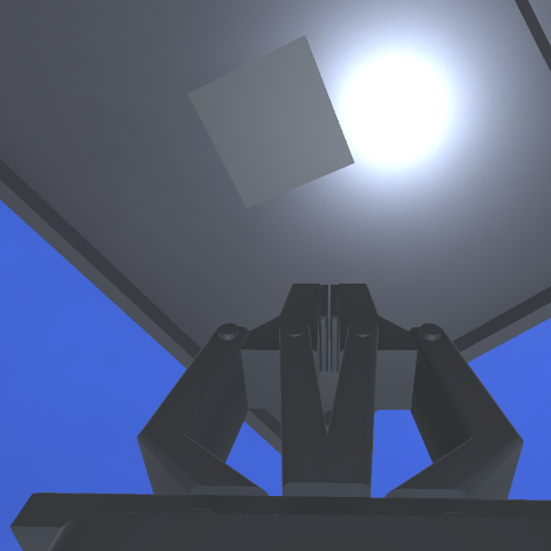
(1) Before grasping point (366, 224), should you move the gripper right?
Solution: Yes.
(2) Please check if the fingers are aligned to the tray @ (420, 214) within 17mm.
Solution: No.
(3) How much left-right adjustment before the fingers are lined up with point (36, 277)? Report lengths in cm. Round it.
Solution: Left 15cm.
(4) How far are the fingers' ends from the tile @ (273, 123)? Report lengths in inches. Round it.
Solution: About 4in.
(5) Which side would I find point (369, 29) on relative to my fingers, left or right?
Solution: Right.
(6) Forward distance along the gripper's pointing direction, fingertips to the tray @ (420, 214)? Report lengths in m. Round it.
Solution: About 0.08m.
